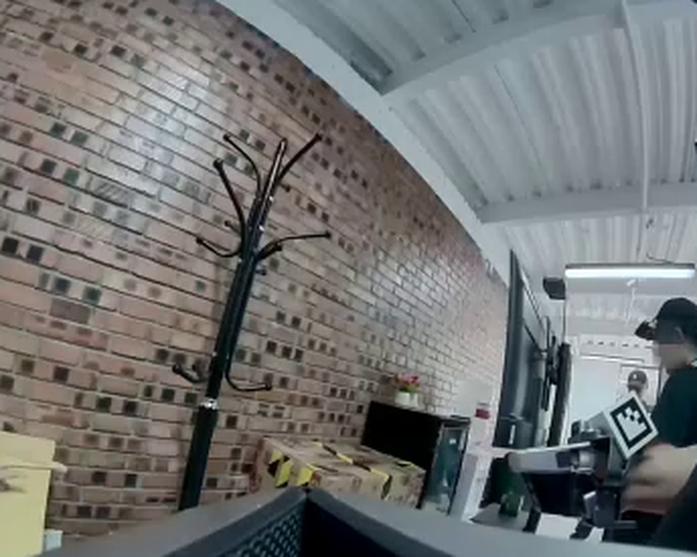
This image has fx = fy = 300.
1. Seen from the camera, which is farther off, the spot at (513, 260) or the spot at (586, 286)?
spot at (586, 286)
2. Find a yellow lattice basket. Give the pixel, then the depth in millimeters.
no yellow lattice basket in this image
3. I'd like the distance from the camera to the spot at (90, 310). In millimeters, please.
682
